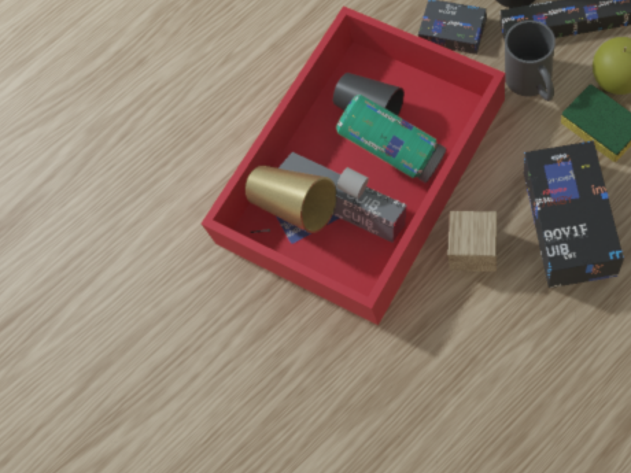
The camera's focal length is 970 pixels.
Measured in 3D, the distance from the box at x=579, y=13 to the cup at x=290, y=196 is 0.51 m.
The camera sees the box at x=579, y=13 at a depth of 1.38 m.
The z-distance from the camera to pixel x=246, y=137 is 1.43 m.
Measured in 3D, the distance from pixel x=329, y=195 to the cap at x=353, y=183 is 0.05 m.
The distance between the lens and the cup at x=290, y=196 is 1.27 m.
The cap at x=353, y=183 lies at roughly 1.29 m from the camera.
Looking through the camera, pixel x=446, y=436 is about 1.23 m away.
